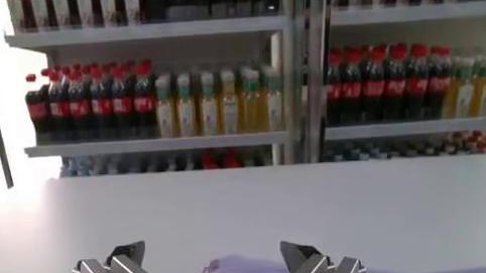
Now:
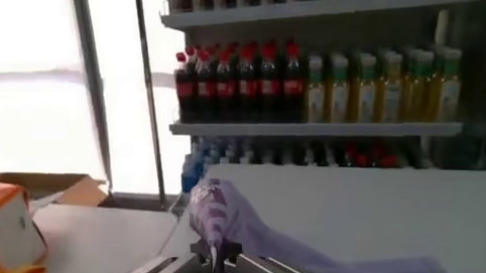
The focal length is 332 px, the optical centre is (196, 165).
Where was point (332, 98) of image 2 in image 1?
[179, 114]
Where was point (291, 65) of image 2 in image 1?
[139, 85]
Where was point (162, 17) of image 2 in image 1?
[7, 37]
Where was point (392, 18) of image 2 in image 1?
[234, 43]
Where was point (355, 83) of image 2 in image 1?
[198, 99]
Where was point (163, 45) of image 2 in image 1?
[30, 68]
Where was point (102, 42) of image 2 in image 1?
out of view
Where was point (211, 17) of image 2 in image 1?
[58, 38]
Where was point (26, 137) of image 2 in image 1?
out of view
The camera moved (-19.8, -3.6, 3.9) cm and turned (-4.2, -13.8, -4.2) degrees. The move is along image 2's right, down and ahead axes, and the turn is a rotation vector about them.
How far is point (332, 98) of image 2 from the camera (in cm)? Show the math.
In image 1: (179, 114)
Lens distortion: small
Corrected for the turn = (179, 114) rotated by (4.2, 13.8, 4.2) degrees = (265, 89)
Parallax in x = 265 - 332 = -67 px
Pixels from centre = 265 - 196 = 69 px
Depth = (focal length · move right - pixels from centre · move ahead) / parallax = (332 · (-19.8) - 69 · 3.9) / (-67) = (-6573.6 - 269.1) / (-67) = -6842.7 / (-67) = 102.1 cm
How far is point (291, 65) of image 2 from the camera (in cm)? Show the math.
In image 1: (139, 85)
Lens distortion: small
Corrected for the turn = (139, 85) rotated by (4.2, 13.8, 4.2) degrees = (226, 59)
Parallax in x = 226 - 291 = -65 px
Pixels from centre = 226 - 196 = 30 px
Depth = (focal length · move right - pixels from centre · move ahead) / parallax = (332 · (-19.8) - 30 · 3.9) / (-65) = (-6573.6 - 117) / (-65) = -6690.6 / (-65) = 102.9 cm
